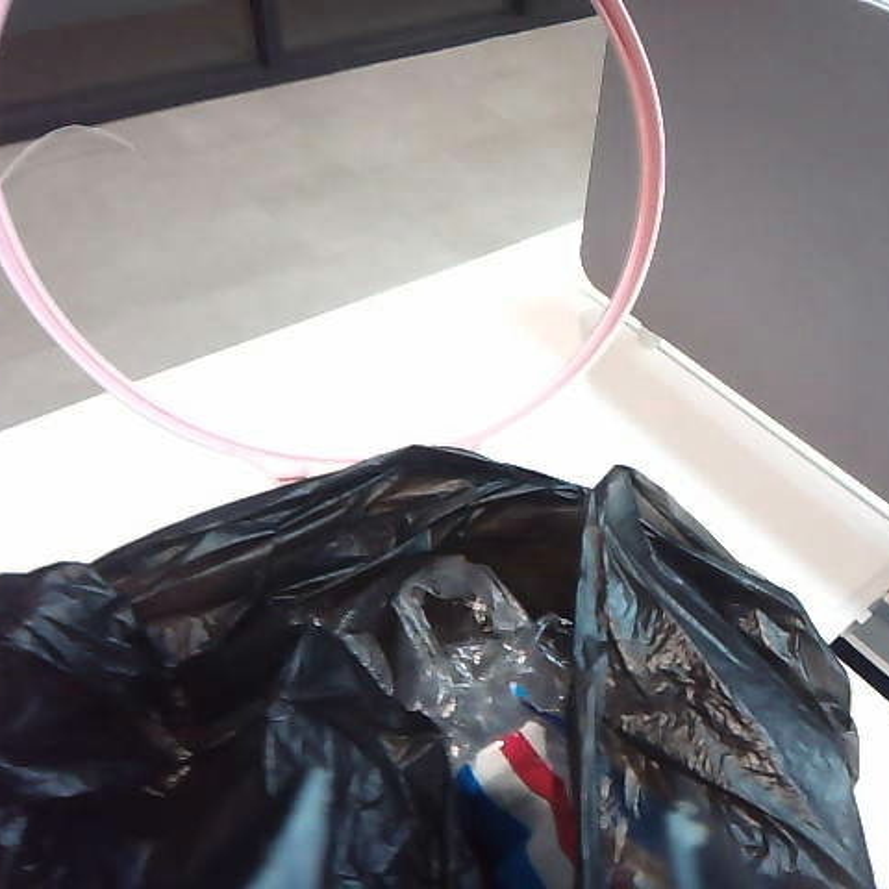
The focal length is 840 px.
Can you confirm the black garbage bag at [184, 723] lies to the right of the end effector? no
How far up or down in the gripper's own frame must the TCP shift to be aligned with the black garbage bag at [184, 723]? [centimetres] Down 10.9 centimetres.
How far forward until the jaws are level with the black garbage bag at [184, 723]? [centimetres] Approx. 9.7 centimetres.
